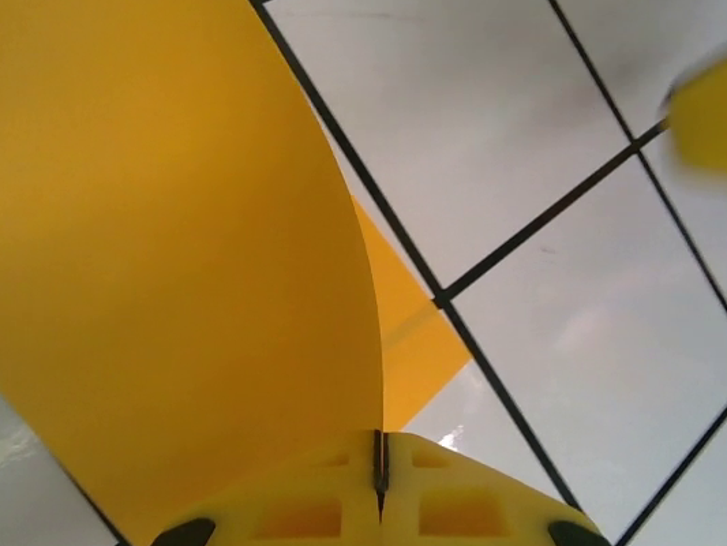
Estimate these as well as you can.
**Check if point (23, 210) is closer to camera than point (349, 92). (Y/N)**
Y

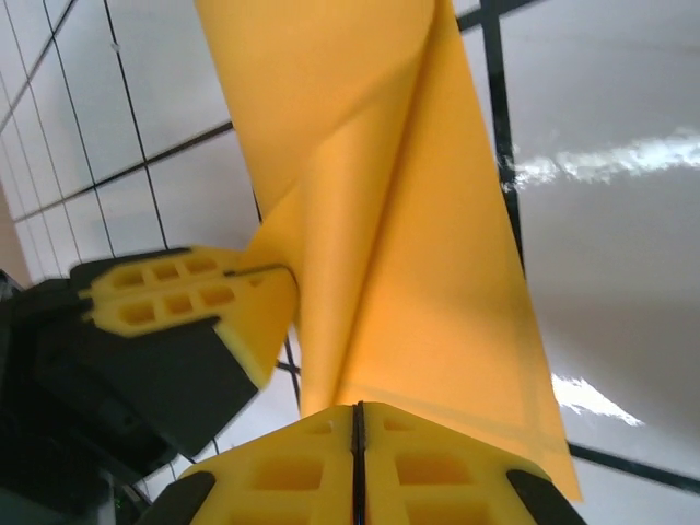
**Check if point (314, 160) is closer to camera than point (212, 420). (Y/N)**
Y

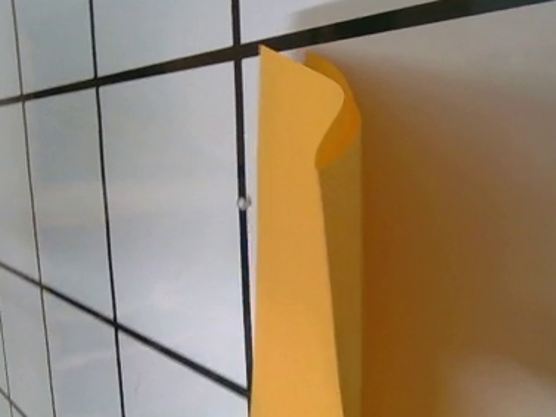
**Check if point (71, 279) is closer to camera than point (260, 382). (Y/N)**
N

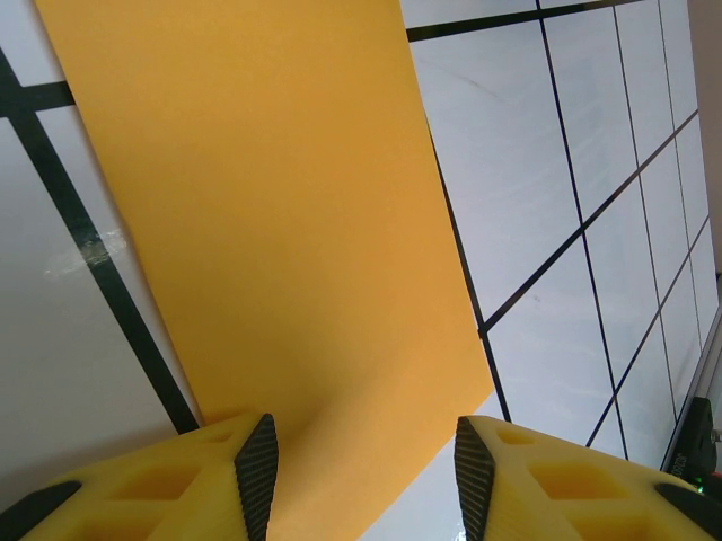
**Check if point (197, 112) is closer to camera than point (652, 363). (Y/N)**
Y

